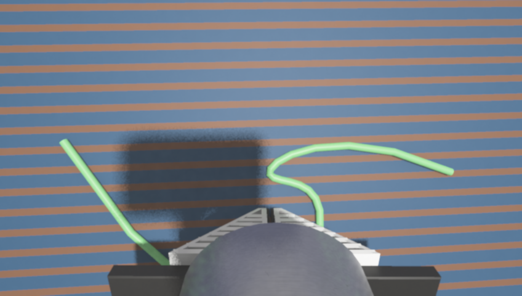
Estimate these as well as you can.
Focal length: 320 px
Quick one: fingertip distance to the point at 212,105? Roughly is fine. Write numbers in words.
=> six centimetres
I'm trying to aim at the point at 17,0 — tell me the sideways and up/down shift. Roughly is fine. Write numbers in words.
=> twelve centimetres left / nine centimetres up
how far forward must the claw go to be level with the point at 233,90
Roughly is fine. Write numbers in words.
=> two centimetres
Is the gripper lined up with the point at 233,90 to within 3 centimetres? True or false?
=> false
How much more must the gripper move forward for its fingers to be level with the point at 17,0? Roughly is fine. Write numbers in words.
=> three centimetres
